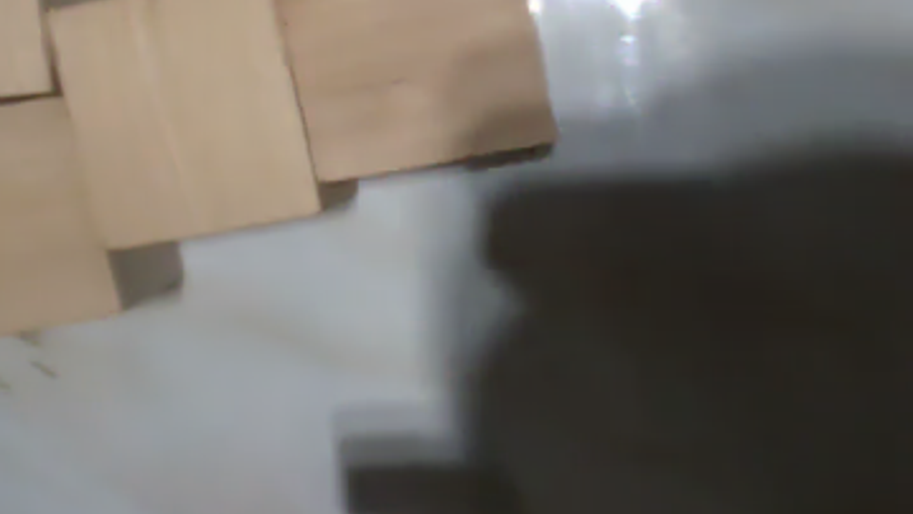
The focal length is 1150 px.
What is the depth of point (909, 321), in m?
0.27
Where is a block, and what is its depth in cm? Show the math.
Position in the image: (413, 44)
Edges: (294, 60), (532, 16)
Size in pixels = √((532 - 294)² + (60 - 16)²) = 242 px
True size ≈ 4.8 cm
Distance = focal length · true size / size in pixels = 1150 · 4.8 / 242 = 22.8 cm
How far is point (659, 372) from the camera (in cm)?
28.3
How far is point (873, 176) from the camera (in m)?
0.27
